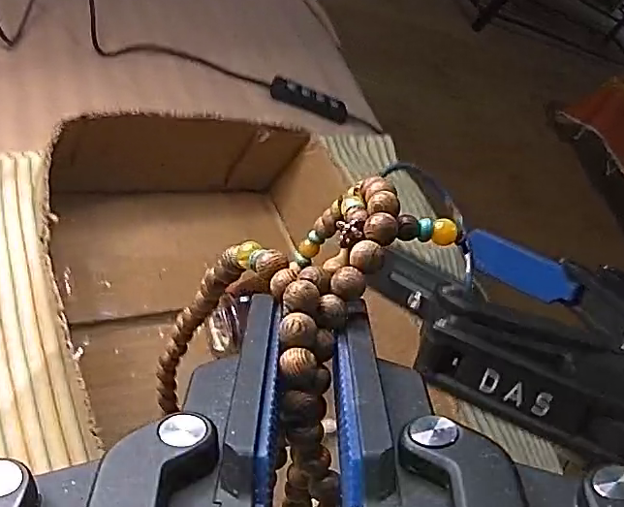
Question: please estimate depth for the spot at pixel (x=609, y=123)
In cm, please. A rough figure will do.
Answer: It's 146 cm away.

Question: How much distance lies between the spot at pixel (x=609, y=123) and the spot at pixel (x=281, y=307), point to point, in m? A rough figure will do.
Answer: Close to 1.61 m.

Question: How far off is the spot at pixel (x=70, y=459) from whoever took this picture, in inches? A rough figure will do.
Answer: 10 in.

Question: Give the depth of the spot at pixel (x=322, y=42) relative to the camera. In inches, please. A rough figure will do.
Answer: Around 22 in.

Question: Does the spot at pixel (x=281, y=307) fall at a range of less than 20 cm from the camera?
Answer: Yes.

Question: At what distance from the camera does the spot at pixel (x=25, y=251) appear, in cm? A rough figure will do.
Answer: The spot at pixel (x=25, y=251) sits about 29 cm away.

